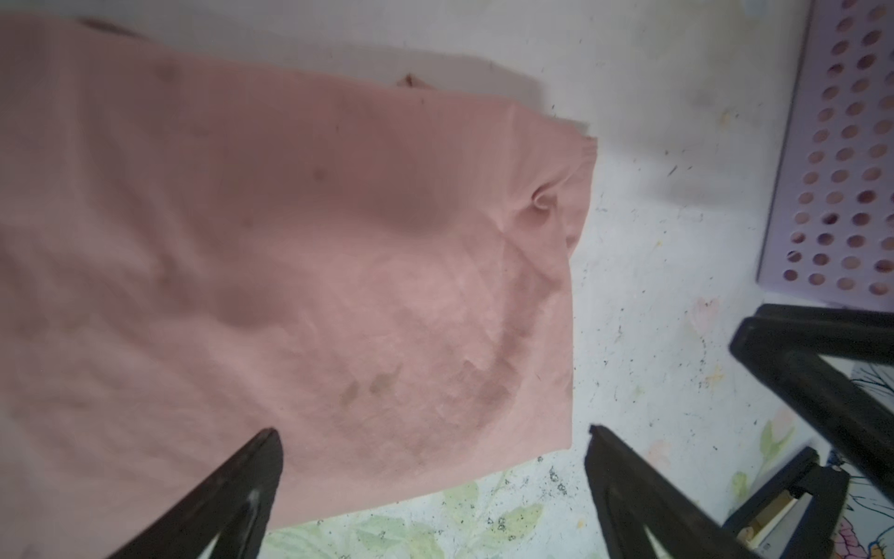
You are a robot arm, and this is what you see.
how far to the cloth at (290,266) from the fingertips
I'd put it at 86 mm.
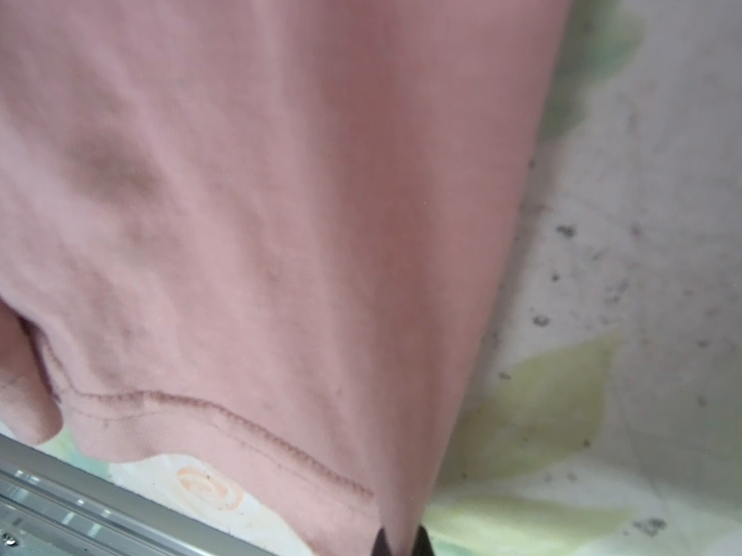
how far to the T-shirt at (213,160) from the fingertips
I'd put it at 86 mm.
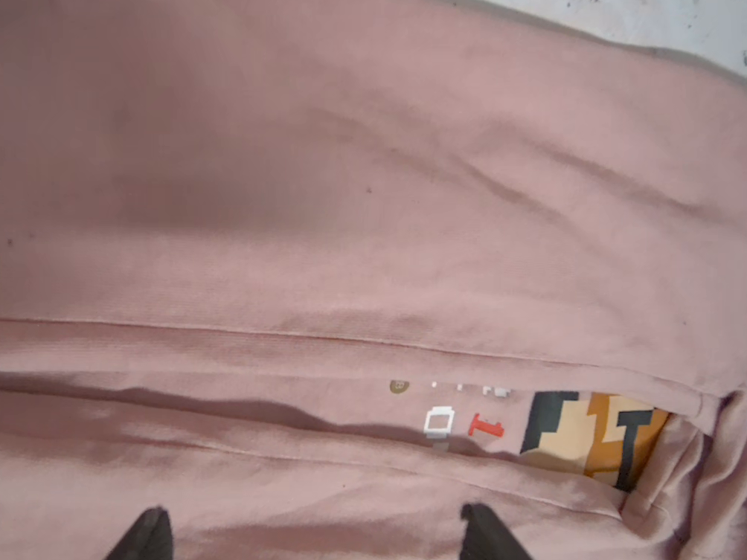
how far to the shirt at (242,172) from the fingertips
I'd put it at 94 mm.
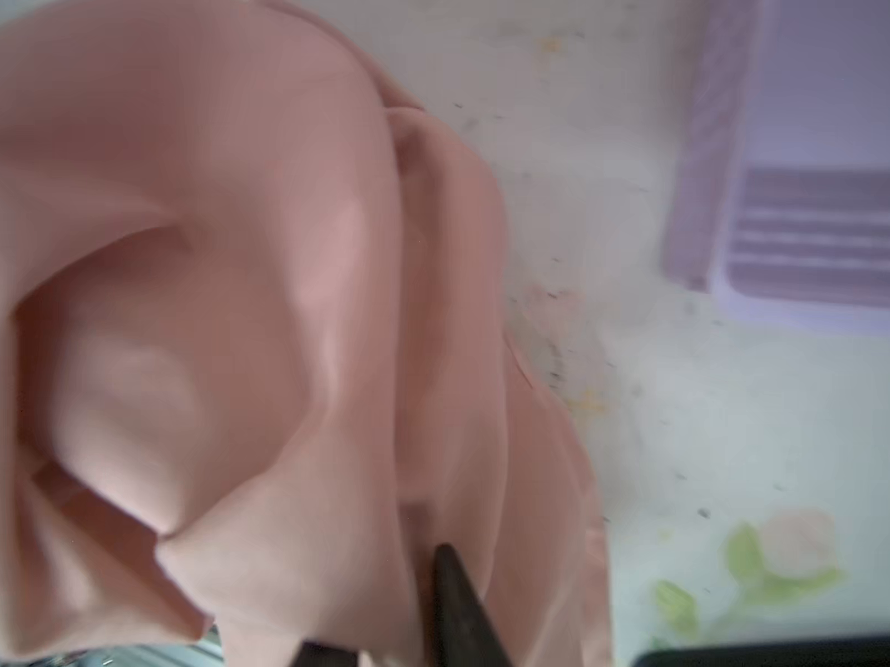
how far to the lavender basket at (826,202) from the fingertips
I'd put it at 283 mm.
